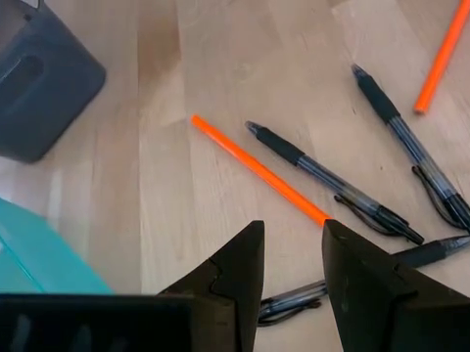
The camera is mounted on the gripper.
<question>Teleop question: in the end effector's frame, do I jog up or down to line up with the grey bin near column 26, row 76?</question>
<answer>In the gripper's own frame, pointing straight at the grey bin near column 26, row 76 requires the gripper to move up.</answer>
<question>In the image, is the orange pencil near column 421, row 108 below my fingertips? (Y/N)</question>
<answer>N.</answer>
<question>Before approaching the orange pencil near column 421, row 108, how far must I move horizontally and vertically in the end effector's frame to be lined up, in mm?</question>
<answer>The sideways and vertical offset from the gripper's axis to the orange pencil near column 421, row 108 is 89 mm to the right and 29 mm up.</answer>
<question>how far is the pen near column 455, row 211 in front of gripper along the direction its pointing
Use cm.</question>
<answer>For the fingertips to be even with the pen near column 455, row 211, the arm must advance 6.1 cm.</answer>
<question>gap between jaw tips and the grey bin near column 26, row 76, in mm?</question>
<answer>The separation between the fingertips and the grey bin near column 26, row 76 measures 272 mm.</answer>
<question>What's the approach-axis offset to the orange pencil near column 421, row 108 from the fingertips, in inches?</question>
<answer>In the gripper's forward direction, the gap from the tips to the orange pencil near column 421, row 108 measures 4.4 in.</answer>
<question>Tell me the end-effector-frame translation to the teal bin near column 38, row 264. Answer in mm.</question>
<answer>In the end effector's own frame, reaching the teal bin near column 38, row 264 takes a move of 149 mm to the left, 58 mm down and 65 mm forward.</answer>
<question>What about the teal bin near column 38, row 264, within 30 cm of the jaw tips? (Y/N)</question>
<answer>Y.</answer>
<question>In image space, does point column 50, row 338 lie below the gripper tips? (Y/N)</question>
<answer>Y.</answer>
